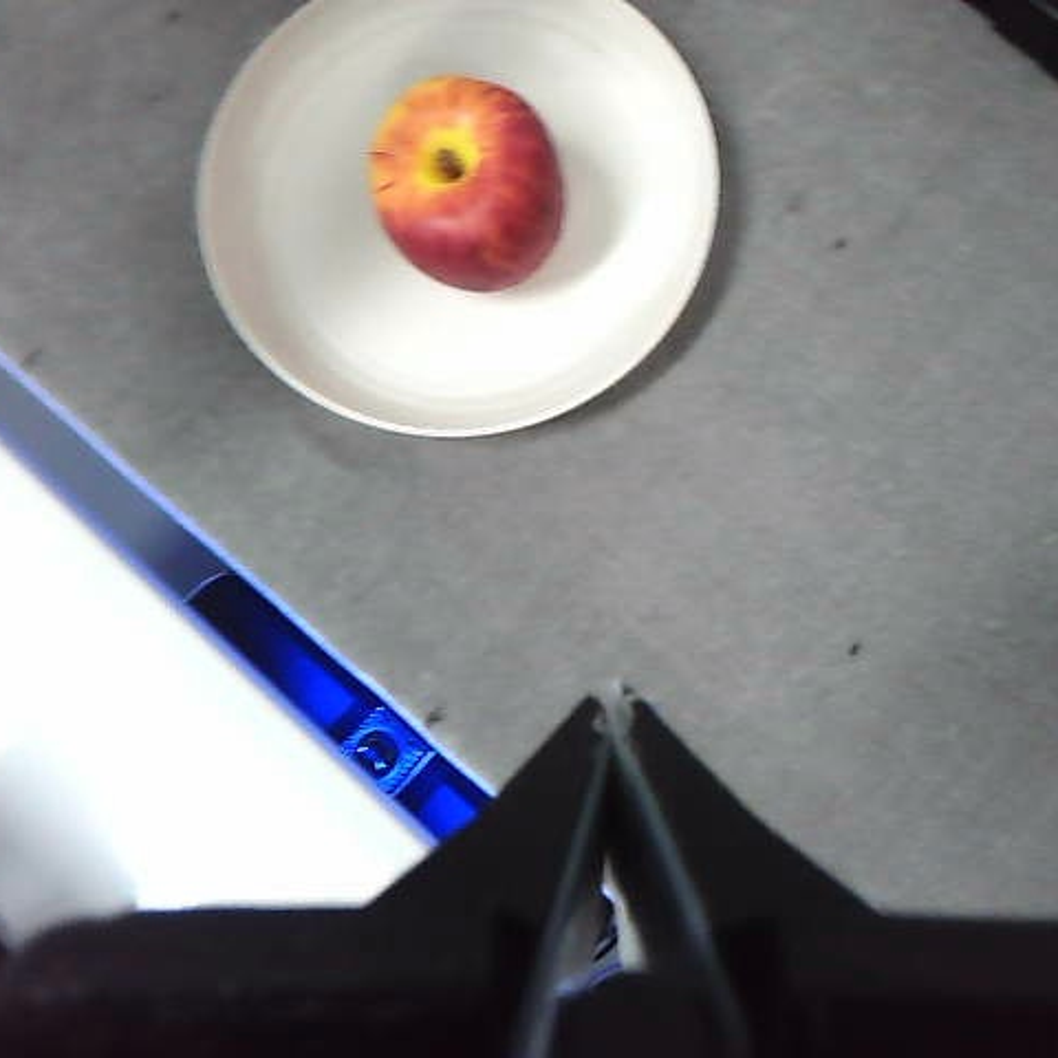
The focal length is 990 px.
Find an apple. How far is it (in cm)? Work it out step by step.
Pixel: (466, 175)
Opposite edges: (466, 78), (466, 287)
Apparent span = 287 - 78 = 209 px
Actual span ≈ 7.1 cm
Distance from the camera = focal length × actual span / apparent span = 990 × 7.1 / 209 = 33.6 cm
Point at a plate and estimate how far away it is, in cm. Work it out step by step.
Pixel: (413, 353)
Opposite edges: (197, 218), (715, 218)
Apparent span = 715 - 197 = 518 px
Actual span ≈ 20.2 cm
Distance from the camera = focal length × actual span / apparent span = 990 × 20.2 / 518 = 38.6 cm
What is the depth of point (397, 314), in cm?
39.9
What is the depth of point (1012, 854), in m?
0.369
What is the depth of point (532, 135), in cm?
35.0
